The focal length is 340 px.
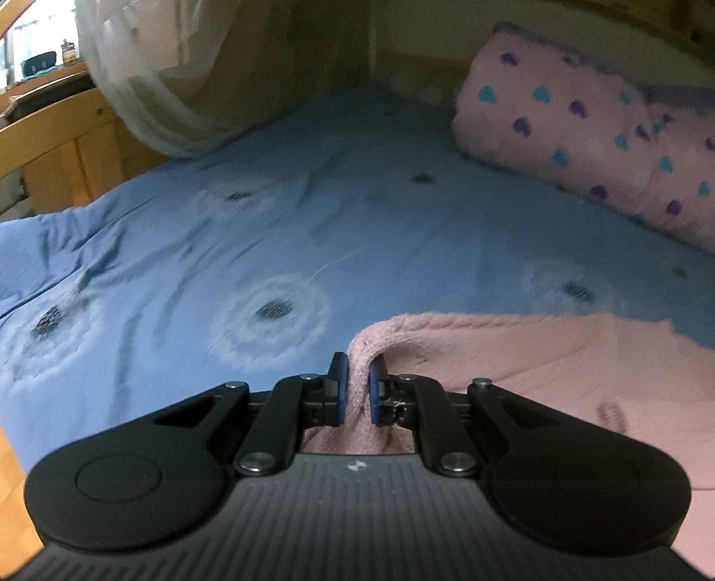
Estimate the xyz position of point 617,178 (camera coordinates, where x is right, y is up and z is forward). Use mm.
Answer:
(568, 241, 555)

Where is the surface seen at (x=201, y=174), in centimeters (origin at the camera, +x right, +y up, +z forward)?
(-32.1, 23.7, 62.1)

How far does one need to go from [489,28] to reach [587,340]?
121.6 cm

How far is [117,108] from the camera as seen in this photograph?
17.15 inches

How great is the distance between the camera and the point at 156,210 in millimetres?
517

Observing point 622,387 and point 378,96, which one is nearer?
point 622,387

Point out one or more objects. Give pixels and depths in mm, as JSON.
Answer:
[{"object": "soft blue sheet", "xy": [269, 224], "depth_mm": 497}]

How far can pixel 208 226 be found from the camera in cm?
48.8

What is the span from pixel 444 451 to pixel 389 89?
147.7 cm

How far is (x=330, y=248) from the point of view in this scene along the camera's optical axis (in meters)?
0.456

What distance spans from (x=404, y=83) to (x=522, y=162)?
2.582 ft

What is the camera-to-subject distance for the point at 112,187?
522mm

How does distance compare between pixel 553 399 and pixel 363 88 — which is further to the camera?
pixel 363 88

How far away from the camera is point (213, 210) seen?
0.523 metres

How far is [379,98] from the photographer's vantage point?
119.1 cm

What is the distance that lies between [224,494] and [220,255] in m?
0.427

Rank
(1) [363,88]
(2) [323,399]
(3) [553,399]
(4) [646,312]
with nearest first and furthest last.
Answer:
1. (2) [323,399]
2. (3) [553,399]
3. (4) [646,312]
4. (1) [363,88]

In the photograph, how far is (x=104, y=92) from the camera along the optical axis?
39.7 cm
